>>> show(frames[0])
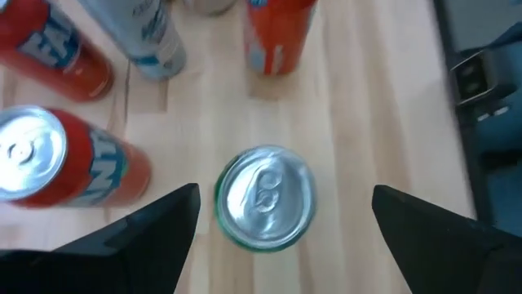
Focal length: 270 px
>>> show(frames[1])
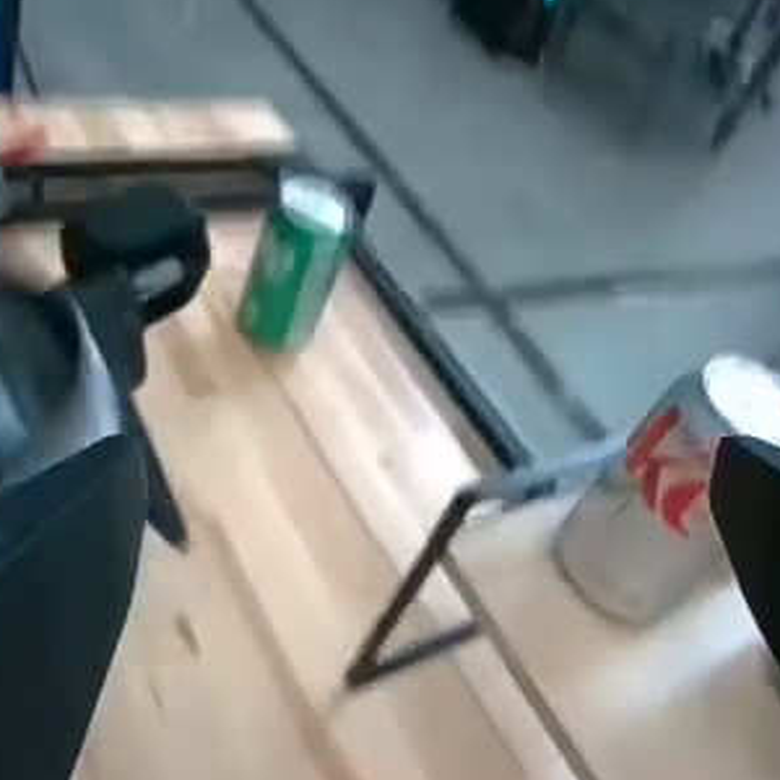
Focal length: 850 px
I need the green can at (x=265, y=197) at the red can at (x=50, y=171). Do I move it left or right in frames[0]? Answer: Left
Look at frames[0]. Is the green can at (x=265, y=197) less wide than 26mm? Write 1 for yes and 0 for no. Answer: 0
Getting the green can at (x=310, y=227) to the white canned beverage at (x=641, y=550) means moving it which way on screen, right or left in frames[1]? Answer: Right
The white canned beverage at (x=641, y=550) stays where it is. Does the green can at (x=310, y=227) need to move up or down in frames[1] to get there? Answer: Down
